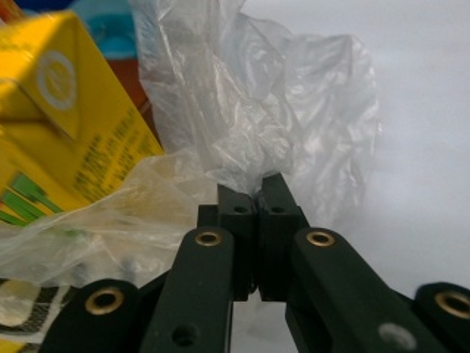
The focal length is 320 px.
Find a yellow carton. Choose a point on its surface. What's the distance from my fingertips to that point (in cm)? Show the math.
Where the fingertips would meet: at (243, 195), depth ≈ 11.2 cm
Yellow carton: at (30, 136), depth ≈ 7.8 cm
Forward = object depth - fingertip depth = 7.8 - 11.2 = -3.4 cm
Right of the fingertips ≈ -5.5 cm
Down from the fingertips ≈ -1.7 cm
Straight-line distance = sqrt(forward^2 + right^2 + down^2) = sqrt((-3.4)^2 + (-5.5)^2 + (-1.7)^2) = 6.7 cm
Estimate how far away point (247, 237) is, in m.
0.082
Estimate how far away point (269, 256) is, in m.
0.079
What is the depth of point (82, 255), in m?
0.100
